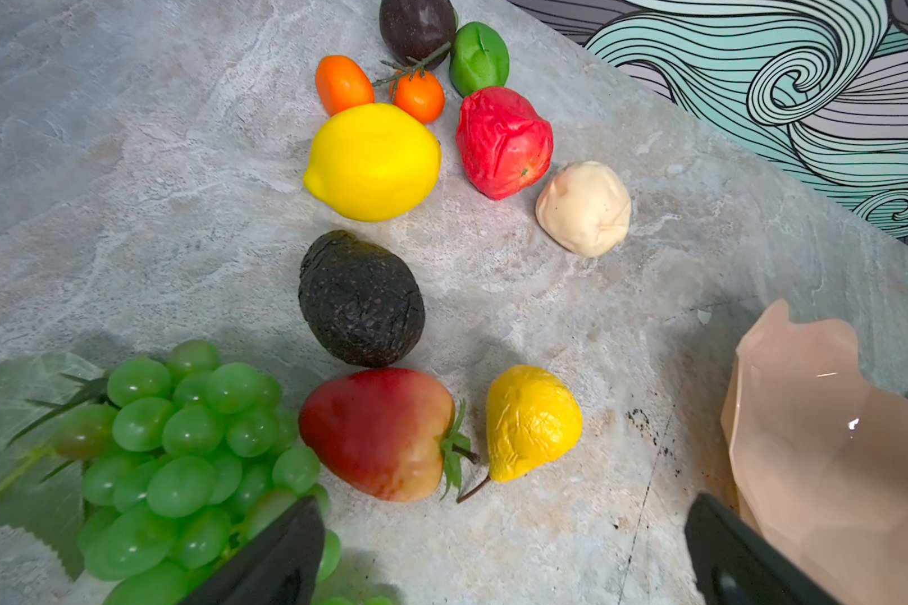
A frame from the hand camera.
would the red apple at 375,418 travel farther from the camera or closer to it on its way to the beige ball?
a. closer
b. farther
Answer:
b
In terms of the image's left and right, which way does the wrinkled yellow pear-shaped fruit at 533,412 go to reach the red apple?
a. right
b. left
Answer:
b
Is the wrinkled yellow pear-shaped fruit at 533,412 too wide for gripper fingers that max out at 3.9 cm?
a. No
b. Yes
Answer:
b
